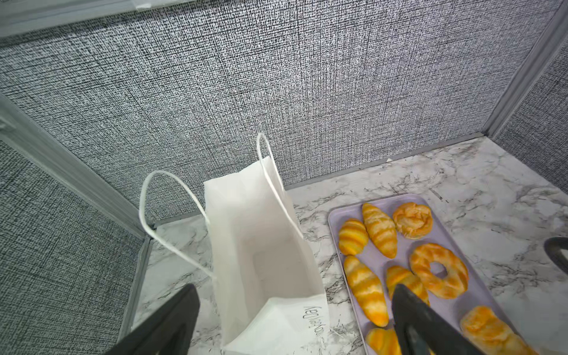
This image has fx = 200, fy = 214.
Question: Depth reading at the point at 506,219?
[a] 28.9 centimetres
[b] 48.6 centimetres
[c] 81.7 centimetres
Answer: b

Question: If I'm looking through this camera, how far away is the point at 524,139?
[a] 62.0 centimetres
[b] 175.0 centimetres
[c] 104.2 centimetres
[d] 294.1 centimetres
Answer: a

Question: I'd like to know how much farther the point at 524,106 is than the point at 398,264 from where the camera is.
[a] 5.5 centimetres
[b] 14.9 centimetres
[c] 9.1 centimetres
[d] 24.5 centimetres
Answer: b

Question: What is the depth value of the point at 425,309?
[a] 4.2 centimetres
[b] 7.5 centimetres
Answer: b

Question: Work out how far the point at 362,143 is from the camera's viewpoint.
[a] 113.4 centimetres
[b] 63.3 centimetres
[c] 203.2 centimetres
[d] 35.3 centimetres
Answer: b

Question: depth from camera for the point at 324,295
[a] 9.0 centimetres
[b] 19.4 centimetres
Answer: b

